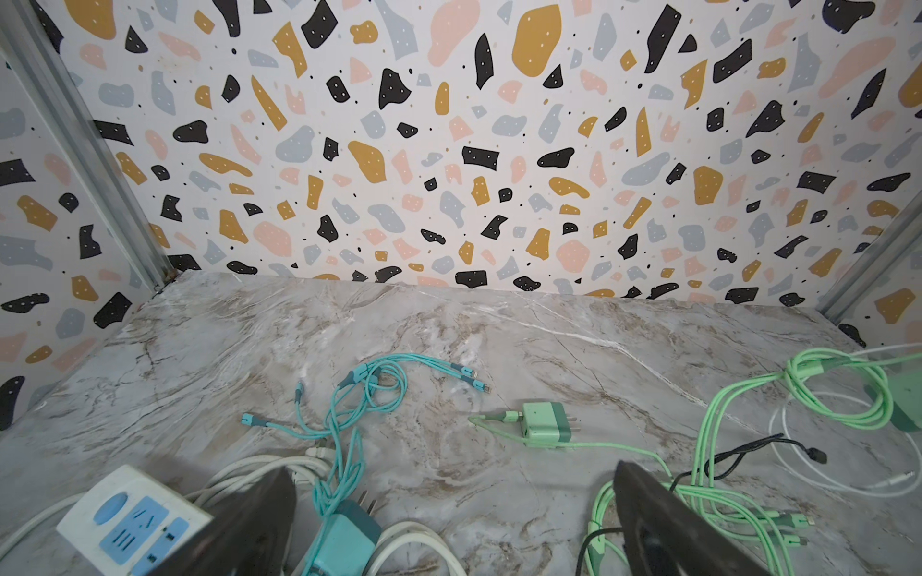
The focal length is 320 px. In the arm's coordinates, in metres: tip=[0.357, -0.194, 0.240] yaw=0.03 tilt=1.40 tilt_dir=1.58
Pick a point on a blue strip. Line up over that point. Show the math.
Blue strip: at (126, 524)
Spot straight below the gripper: below the picture
Gap right in the picture ≈ -0.229 m
Gap up in the picture ≈ 0.052 m
Picture right, in the arm's axes = (cos(yaw), sin(yaw)) = (cos(0.03), sin(0.03)) = (1.000, 0.030)
Picture up, in the arm's axes = (-sin(yaw), cos(yaw)) = (-0.030, 1.000)
Move = gap right · picture right + gap up · picture up = -0.229 · (1.000, 0.030) + 0.052 · (-0.030, 1.000) = (-0.231, 0.045) m
Target = tip + move = (0.357, -0.194) + (-0.231, 0.045) = (0.126, -0.149) m
Length of the move = √((-0.231)² + 0.045²) = 0.235 m
Lined up before the move (within 0.02 m)? 0.235 ≥ 0.02, so no
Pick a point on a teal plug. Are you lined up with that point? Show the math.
Teal plug: at (344, 541)
Spot straight below the gripper: below the picture
Gap right in the picture ≈ -0.067 m
Gap up in the picture ≈ 0.047 m
Picture right, in the arm's axes = (cos(yaw), sin(yaw)) = (cos(0.03), sin(0.03)) = (1.000, 0.030)
Picture up, in the arm's axes = (-sin(yaw), cos(yaw)) = (-0.030, 1.000)
Move = gap right · picture right + gap up · picture up = -0.067 · (1.000, 0.030) + 0.047 · (-0.030, 1.000) = (-0.068, 0.045) m
Target = tip + move = (0.357, -0.194) + (-0.068, 0.045) = (0.289, -0.149) m
Length of the move = √((-0.068)² + 0.045²) = 0.082 m
Lined up (within 0.02 m)? 0.082 ≥ 0.02, so no
